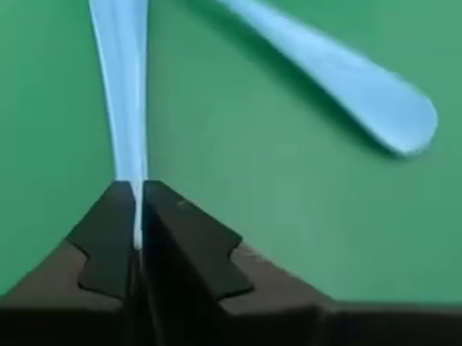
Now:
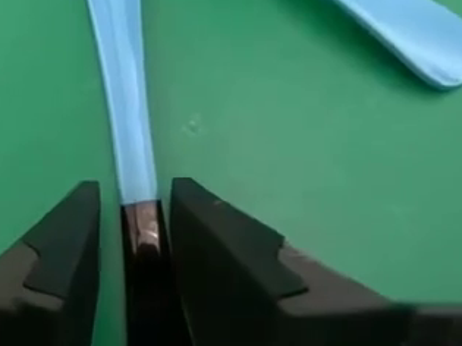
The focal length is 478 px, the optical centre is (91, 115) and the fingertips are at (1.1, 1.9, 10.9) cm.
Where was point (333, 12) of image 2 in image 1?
[310, 85]
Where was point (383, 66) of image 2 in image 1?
[352, 133]
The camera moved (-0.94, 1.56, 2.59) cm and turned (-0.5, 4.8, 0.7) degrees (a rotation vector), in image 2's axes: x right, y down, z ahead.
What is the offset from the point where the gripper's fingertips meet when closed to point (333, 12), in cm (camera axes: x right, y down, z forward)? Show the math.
Same point in image 1: (310, 85)
Lens distortion: small
Corrected for the turn = (310, 85) rotated by (0.5, -4.8, -0.7) degrees = (263, 80)
Parallax in x = 263 - 333 = -70 px
Pixels from centre = 263 - 91 = 172 px
Depth = (focal length * move right - pixels from centre * move ahead) / parallax = (478 * (-0.94) - 172 * 2.59) / (-70) = (-449.32 - 445.48) / (-70) = -894.8 / (-70) = 12.8 cm
Right of the camera = (x - centre x) * depth / focal length = (333 - 91) * 12.8 / 478 = 6.5 cm
Down from the camera = (y - centre y) * depth / focal length = (12 - 115) * 12.8 / 478 = -2.8 cm
Offset = (right, down, depth) - fingertips = (6.5, -2.8, 12.8) - (1.1, 1.9, 10.9) = (5.4, -4.7, 1.9) cm
Would closing now pinch that exact spot? no
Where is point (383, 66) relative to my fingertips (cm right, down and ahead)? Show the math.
Same point in image 1: (352, 133)
Lens distortion: small
Corrected for the turn = (352, 133) rotated by (0.5, -4.8, -0.7) degrees = (302, 125)
Parallax in x = 302 - 383 = -81 px
Pixels from centre = 302 - 91 = 211 px
Depth = (focal length * move right - pixels from centre * move ahead) / parallax = (478 * (-0.94) - 211 * 2.59) / (-81) = (-449.32 - 546.49) / (-81) = -995.81 / (-81) = 12.3 cm
Right of the camera = (x - centre x) * depth / focal length = (383 - 91) * 12.3 / 478 = 7.5 cm
Down from the camera = (y - centre y) * depth / focal length = (66 - 115) * 12.3 / 478 = -1.3 cm
Offset = (right, down, depth) - fingertips = (7.5, -1.3, 12.3) - (1.1, 1.9, 10.9) = (6.4, -3.2, 1.4) cm
Would closing now pinch that exact spot? no
